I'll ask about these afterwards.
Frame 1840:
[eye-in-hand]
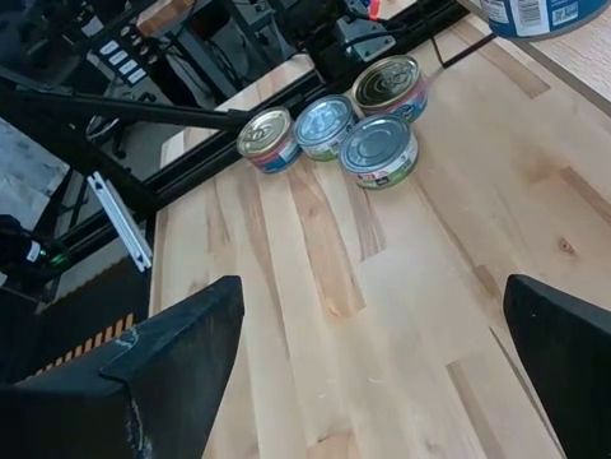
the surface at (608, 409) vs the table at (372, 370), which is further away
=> table at (372, 370)
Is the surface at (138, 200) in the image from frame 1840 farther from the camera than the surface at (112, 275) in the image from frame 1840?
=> no
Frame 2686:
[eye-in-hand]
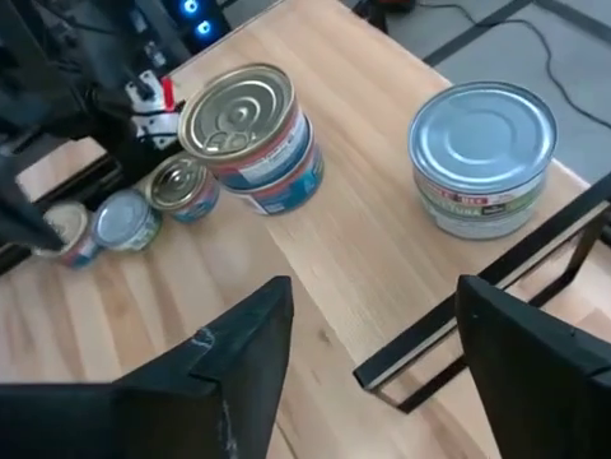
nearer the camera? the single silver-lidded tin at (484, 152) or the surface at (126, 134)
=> single silver-lidded tin at (484, 152)
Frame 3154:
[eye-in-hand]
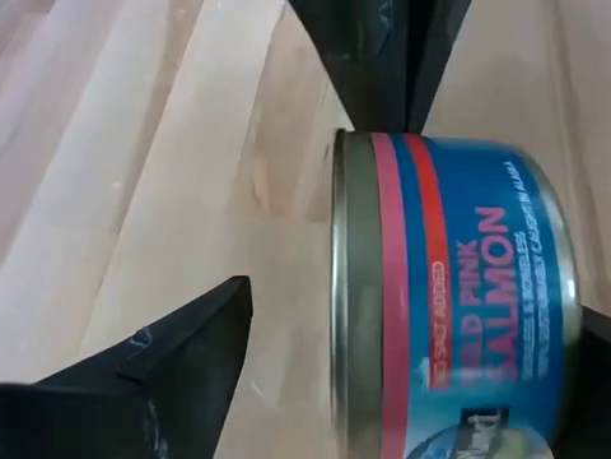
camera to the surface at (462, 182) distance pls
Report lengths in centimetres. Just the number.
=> 7.7
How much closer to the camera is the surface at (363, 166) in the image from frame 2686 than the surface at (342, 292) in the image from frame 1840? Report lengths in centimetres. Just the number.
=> 7.1
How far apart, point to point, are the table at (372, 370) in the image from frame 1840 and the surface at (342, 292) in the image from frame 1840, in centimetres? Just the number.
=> 8.4
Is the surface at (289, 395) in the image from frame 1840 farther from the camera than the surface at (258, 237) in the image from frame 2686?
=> no
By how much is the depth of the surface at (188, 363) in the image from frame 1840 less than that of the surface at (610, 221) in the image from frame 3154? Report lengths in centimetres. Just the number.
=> 7.1
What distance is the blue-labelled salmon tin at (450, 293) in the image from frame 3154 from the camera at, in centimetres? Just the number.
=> 6.9
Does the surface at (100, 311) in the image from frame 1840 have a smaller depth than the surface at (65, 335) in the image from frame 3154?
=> no
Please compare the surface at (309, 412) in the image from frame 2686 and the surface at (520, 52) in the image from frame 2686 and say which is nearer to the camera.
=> surface at (309, 412) in the image from frame 2686
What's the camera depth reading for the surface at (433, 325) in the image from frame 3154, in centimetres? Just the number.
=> 6.9
